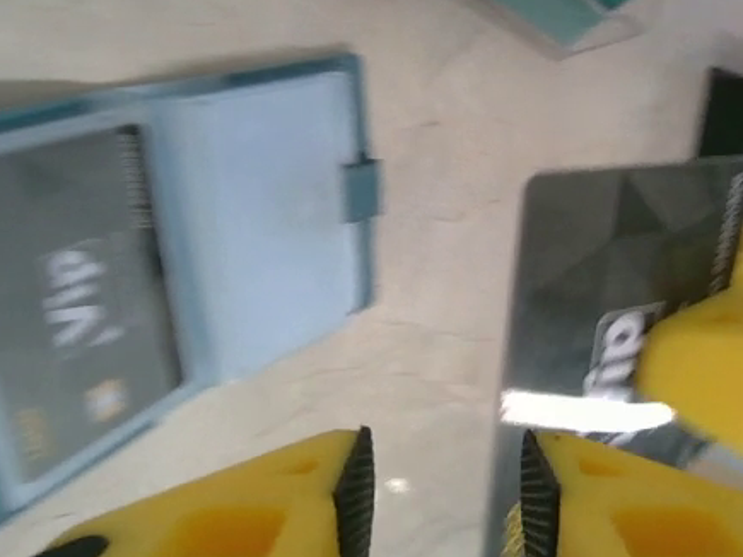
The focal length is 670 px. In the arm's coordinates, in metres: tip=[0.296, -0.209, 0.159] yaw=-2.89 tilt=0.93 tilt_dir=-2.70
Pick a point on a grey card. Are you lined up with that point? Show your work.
Grey card: at (60, 262)
Where the gripper would land if lowered vertically: (42, 265)
Error right in the picture ≈ 0.005 m
Error up in the picture ≈ 0.000 m
Picture right, in the arm's axes = (cos(yaw), sin(yaw)) = (cos(-2.89), sin(-2.89)) = (-0.969, -0.249)
Picture up, in the arm's axes = (-sin(yaw), cos(yaw)) = (0.249, -0.969)
Move = error right × picture right + error up × picture up = 0.005 × (-0.969, -0.249) + 0.000 × (0.249, -0.969) = (-0.005, -0.001) m
Target = tip + move = (0.296, -0.209) + (-0.005, -0.001) = (0.291, -0.210) m
Distance to move = √((-0.005)² + (-0.001)²) = 0.005 m
Lined up (within 0.02 m)? 0.005 < 0.02, so yes
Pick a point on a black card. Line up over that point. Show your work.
Black card: at (624, 245)
Where the gripper would land if lowered vertically: (42, 265)
Error right in the picture ≈ 0.044 m
Error up in the picture ≈ 0.022 m
Picture right, in the arm's axes = (cos(yaw), sin(yaw)) = (cos(-2.89), sin(-2.89)) = (-0.969, -0.249)
Picture up, in the arm's axes = (-sin(yaw), cos(yaw)) = (0.249, -0.969)
Move = error right × picture right + error up × picture up = 0.044 × (-0.969, -0.249) + 0.022 × (0.249, -0.969) = (-0.037, -0.032) m
Target = tip + move = (0.296, -0.209) + (-0.037, -0.032) = (0.259, -0.241) m
Distance to move = √((-0.037)² + (-0.032)²) = 0.049 m
Already lined up (within 0.02 m)? 0.049 ≥ 0.02, so no
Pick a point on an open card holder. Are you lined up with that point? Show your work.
Open card holder: at (274, 211)
Where the gripper would land if lowered vertically: (42, 265)
Error right in the picture ≈ 0.072 m
Error up in the picture ≈ -0.003 m
Picture right, in the arm's axes = (cos(yaw), sin(yaw)) = (cos(-2.89), sin(-2.89)) = (-0.969, -0.249)
Picture up, in the arm's axes = (-sin(yaw), cos(yaw)) = (0.249, -0.969)
Move = error right × picture right + error up × picture up = 0.072 × (-0.969, -0.249) + (-0.003) × (0.249, -0.969) = (-0.071, -0.015) m
Target = tip + move = (0.296, -0.209) + (-0.071, -0.015) = (0.225, -0.224) m
Distance to move = √((-0.071)² + (-0.015)²) = 0.073 m
Lined up (within 0.02 m)? 0.073 ≥ 0.02, so no
